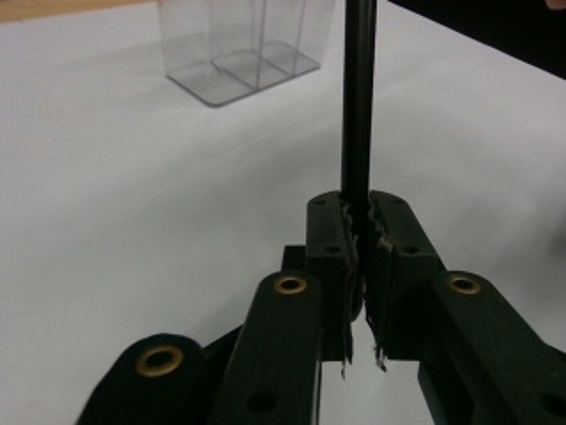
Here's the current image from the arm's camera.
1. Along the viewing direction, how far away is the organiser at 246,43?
26.6 cm
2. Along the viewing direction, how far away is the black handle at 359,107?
8.4 cm
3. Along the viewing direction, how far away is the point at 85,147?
23.7 cm
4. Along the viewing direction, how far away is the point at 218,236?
20.3 cm
